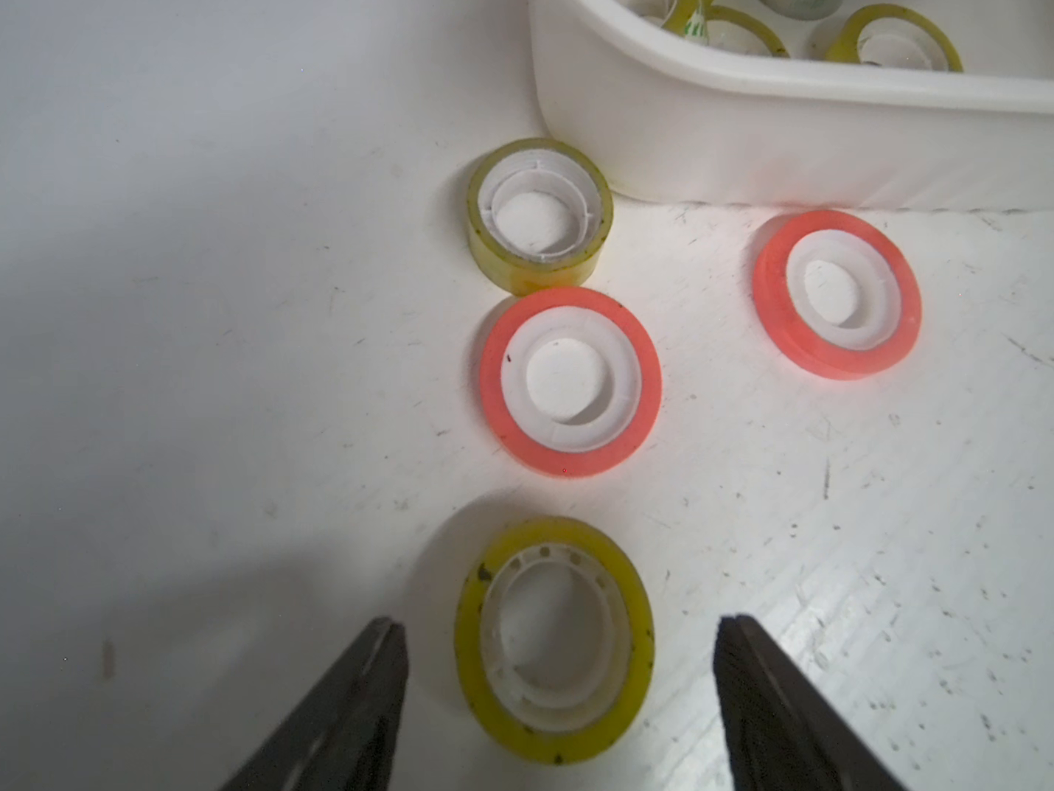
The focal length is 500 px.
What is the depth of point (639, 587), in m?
0.116
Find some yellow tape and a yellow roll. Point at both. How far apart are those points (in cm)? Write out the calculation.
Yellow tape: at (540, 534), depth: about 11.7 cm
Yellow roll: at (555, 725), depth: about 10.6 cm
Difference across the image: about 3.4 cm
Depth difference = 11.7 - 10.6 = 1.1 cm
Total distance = sqrt(difference across the image^2 + depth difference^2) = sqrt(3.4^2 + 1.1^2) = 3.6 cm
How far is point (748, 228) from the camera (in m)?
0.171
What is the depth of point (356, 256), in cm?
15.0
